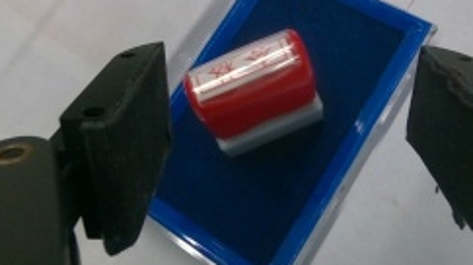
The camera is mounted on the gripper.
width of the red stamp located at 255,88 (inches)	1.5
the red stamp located at 255,88 camera depth (inches)	5.2
